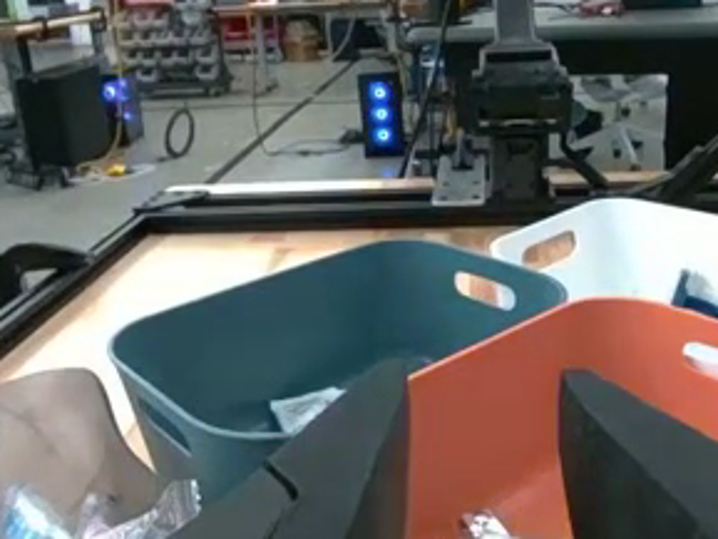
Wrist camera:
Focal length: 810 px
Operator: What distance separates point (185, 11) from the camera in meters? No need to be exact.
Robot: Approximately 4.02 m.
Operator: If I'm looking through this camera, how far away is point (547, 289) in meters? No need to be exact.
Robot: Approximately 0.41 m.
Operator: Camera-to-point (709, 291) range in meters? No need to be exact.
Robot: Approximately 0.45 m.
Operator: Point (520, 18) further away than point (612, 522)? (Y/N)
Robot: Y.
Operator: Give me the range from the camera to point (587, 237). Use meters. No need to be exact.
Robot: Approximately 0.49 m.
Operator: Report the point-to-point distance between point (709, 291) and point (587, 237). Use meters. No need to be exact.
Robot: Approximately 0.08 m.
Operator: Roughly how far is point (547, 289) from point (185, 11) in the actual scene in meters? No need to be exact.
Robot: Approximately 3.95 m.
Operator: How far off is point (140, 276) from whoever took this picture in meters? No need to be exact.
Robot: Approximately 0.63 m.
